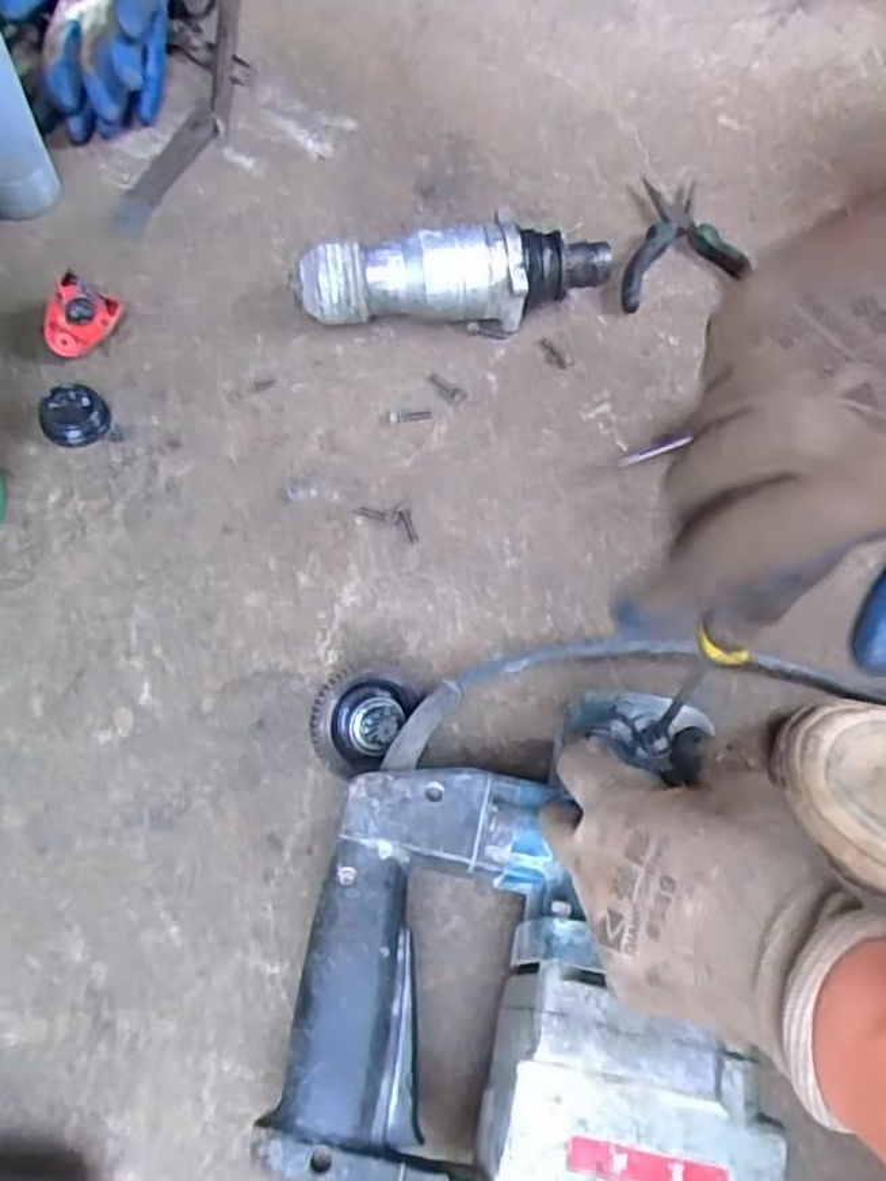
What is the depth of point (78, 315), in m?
0.569
